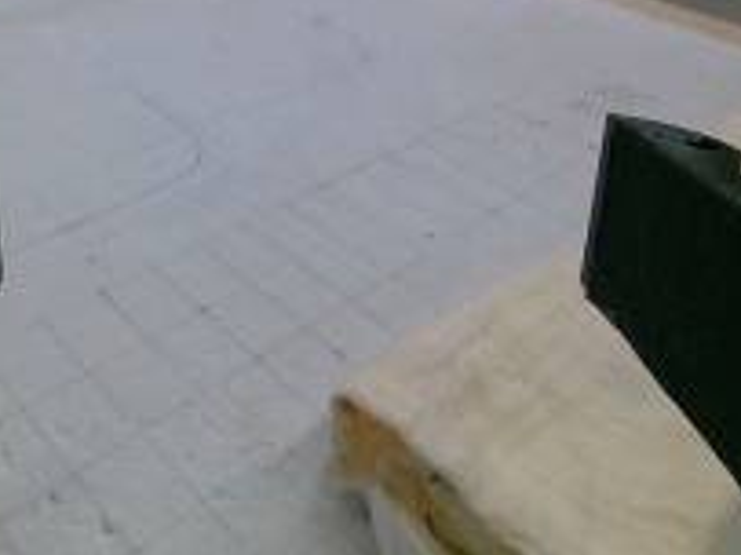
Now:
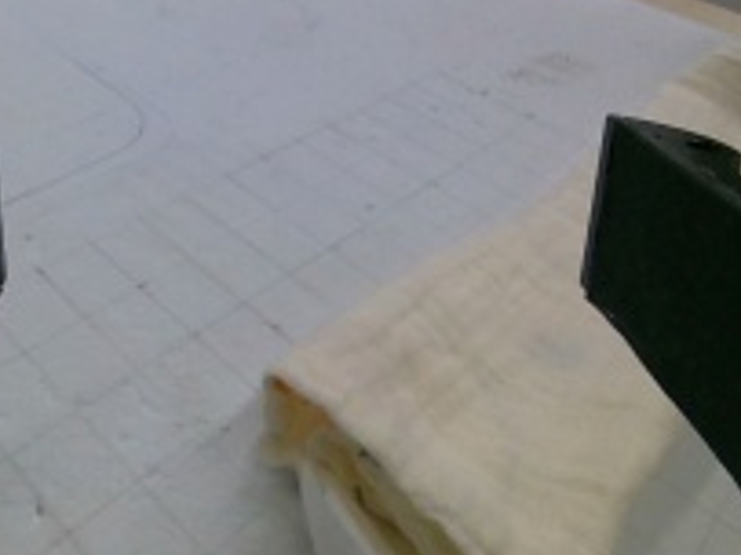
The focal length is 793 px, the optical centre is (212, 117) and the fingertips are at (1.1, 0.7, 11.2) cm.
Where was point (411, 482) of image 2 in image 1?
[487, 507]
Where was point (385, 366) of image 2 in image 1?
[454, 391]
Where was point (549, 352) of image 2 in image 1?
[622, 381]
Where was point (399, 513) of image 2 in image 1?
[474, 540]
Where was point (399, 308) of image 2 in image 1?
[465, 333]
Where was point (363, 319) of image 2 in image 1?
[428, 343]
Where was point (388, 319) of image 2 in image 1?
[455, 344]
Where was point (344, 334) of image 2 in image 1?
[411, 356]
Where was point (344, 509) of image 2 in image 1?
[417, 536]
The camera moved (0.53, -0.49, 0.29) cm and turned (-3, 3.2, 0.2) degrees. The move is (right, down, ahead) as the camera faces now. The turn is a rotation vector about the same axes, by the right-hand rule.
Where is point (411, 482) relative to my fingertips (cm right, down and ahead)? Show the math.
Match in image 1: (487, 507)
Lens distortion: small
With the camera's turn undone = (487, 507) rotated by (3, -3.2, -0.2) degrees = (434, 450)
Disparity in y = 450 - 482 = -32 px
Pixels from centre = 450 - 117 = 333 px
Depth = (focal length × move down - pixels from centre × move ahead) / disparity = (793 × (-0.49) - 333 × 0.29) / (-32) = (-388.57 - 96.57) / (-32) = -485.14 / (-32) = 15.2 cm
Right of the camera = (x - centre x) × depth / focal length = (411 - 212) × 15.2 / 793 = 3.8 cm
Down from the camera = (y - centre y) × depth / focal length = (482 - 117) × 15.2 / 793 = 7.0 cm
From the fingertips = (right, down, depth) - fingertips = (3.8, 7.0, 15.2) - (1.1, 0.7, 11.2) = (2.7, 6.3, 4.0) cm
Between the fingers? no
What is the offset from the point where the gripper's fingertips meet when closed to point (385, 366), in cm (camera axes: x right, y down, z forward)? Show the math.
Match in image 1: (454, 391)
Lens distortion: small
With the camera's turn undone = (454, 391) rotated by (3, -3.2, -0.2) degrees = (404, 341)
Disparity in y = 341 - 366 = -25 px
Pixels from centre = 341 - 117 = 224 px
Depth = (focal length × move down - pixels from centre × move ahead) / disparity = (793 × (-0.49) - 224 × 0.29) / (-25) = (-388.57 - 64.96) / (-25) = -453.53 / (-25) = 18.1 cm
Right of the camera = (x - centre x) × depth / focal length = (385 - 212) × 18.1 / 793 = 3.9 cm
Down from the camera = (y - centre y) × depth / focal length = (366 - 117) × 18.1 / 793 = 5.7 cm
From the fingertips = (right, down, depth) - fingertips = (3.9, 5.7, 18.1) - (1.1, 0.7, 11.2) = (2.8, 5.0, 6.9) cm
Between the fingers? no
